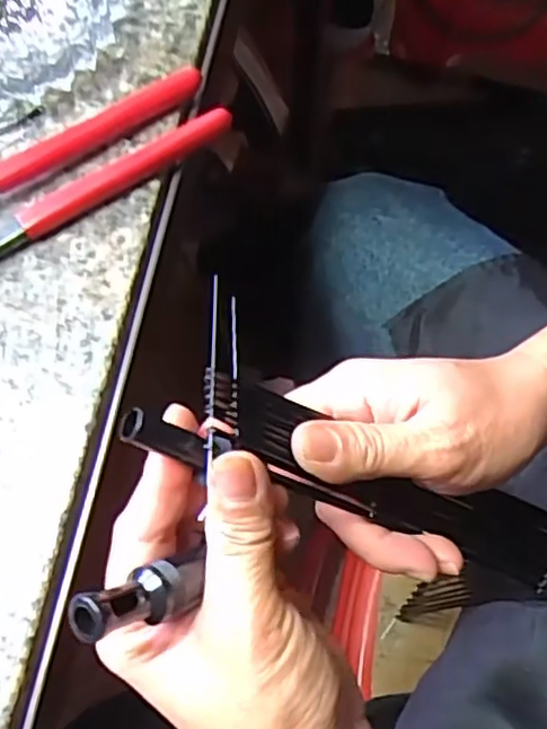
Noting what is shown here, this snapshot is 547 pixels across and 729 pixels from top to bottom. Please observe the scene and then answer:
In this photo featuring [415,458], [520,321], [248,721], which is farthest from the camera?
[520,321]

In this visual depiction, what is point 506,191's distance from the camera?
1.244 meters

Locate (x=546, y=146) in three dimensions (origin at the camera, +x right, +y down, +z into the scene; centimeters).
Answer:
(45.9, -35.7, 126.5)

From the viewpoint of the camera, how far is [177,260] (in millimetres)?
1058

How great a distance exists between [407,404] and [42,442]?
15.4cm

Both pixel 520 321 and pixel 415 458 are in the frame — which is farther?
pixel 520 321

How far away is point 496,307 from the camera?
483 millimetres

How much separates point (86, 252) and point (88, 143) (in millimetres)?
53

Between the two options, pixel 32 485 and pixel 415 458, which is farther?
pixel 32 485

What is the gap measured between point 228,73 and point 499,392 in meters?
0.966

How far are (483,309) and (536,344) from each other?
0.669ft

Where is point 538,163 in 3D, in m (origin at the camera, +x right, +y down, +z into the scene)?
(0.443, -0.327, 1.253)

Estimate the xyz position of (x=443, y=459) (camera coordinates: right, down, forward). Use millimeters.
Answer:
(58, 33, 240)

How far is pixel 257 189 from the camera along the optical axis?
1.109 meters

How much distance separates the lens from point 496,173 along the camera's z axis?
1254 millimetres

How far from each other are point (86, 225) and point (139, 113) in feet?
0.194

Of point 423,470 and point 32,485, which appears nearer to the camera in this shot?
point 423,470

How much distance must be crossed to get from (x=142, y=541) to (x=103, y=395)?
4.34 inches

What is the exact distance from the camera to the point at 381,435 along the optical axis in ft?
0.797

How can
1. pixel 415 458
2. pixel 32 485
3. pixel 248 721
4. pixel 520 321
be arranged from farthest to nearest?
pixel 520 321 → pixel 32 485 → pixel 415 458 → pixel 248 721

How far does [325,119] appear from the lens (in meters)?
1.250

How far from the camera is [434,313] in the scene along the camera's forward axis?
0.483 meters

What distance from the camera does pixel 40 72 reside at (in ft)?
1.160
